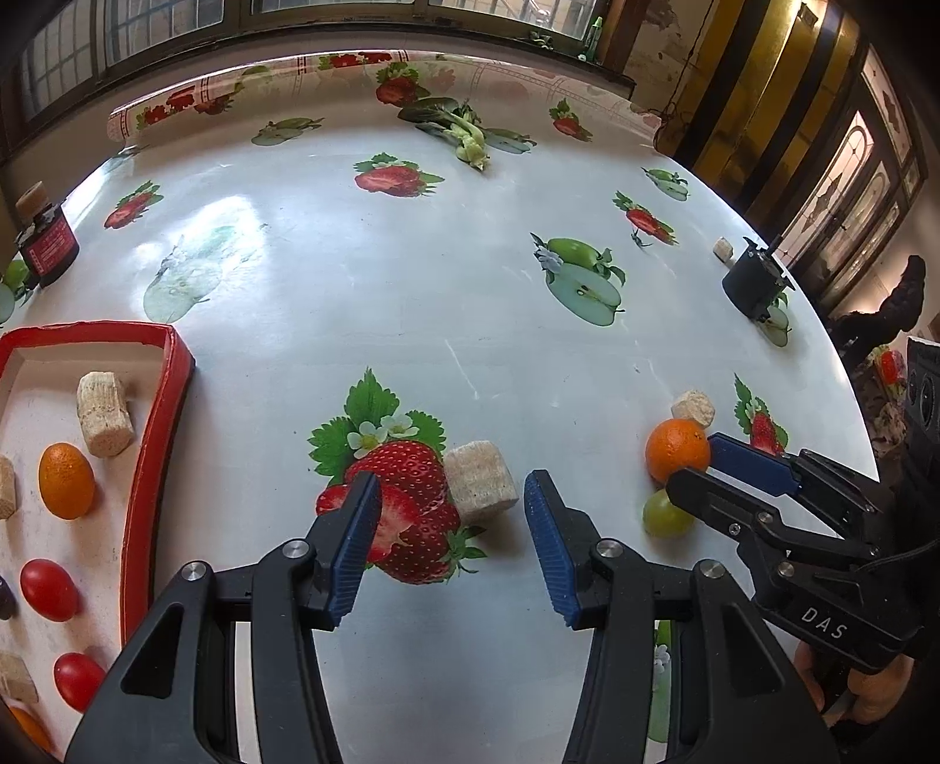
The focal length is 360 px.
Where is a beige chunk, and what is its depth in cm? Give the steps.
Pixel: (482, 483)
Edge pixels: (464, 444), (494, 516)
Apparent size = sqrt((494 - 464)**2 + (516 - 444)**2) = 78 px
Actual size ~ 3.0 cm
Depth = focal length * actual size / apparent size = 360 * 3.0 / 78 = 13.8 cm
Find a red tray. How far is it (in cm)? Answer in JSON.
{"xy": [154, 435], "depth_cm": 10.7}
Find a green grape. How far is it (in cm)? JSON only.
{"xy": [661, 518], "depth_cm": 13.7}
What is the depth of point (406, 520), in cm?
13.7
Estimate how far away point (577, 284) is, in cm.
23.1
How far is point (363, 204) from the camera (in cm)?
23.9
